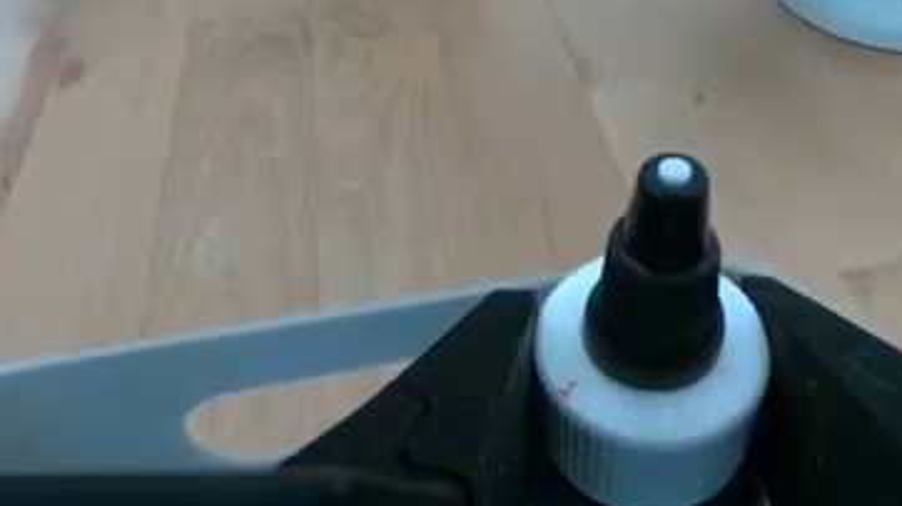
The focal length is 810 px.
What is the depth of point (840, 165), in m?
0.229
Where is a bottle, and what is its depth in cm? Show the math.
Pixel: (649, 327)
Edges: (542, 381), (761, 394)
Size in pixels = √((761 − 542)² + (394 − 381)²) = 219 px
Physical size ≈ 2.2 cm
Distance = focal length × physical size ÷ size in pixels = 810 × 2.2 ÷ 219 = 8.1 cm
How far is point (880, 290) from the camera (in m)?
0.200
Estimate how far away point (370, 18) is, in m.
0.276
